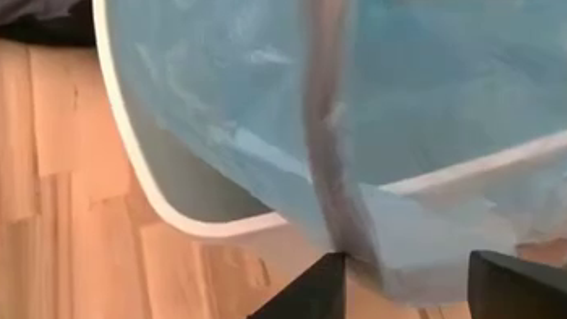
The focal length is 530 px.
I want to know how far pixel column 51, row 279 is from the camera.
49.5 centimetres
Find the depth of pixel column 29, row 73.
58.0 centimetres
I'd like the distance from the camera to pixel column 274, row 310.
8.0 centimetres
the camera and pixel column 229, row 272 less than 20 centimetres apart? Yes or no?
no
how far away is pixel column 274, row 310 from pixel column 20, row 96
56.4 centimetres
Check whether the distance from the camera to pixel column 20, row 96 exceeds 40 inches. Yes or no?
no
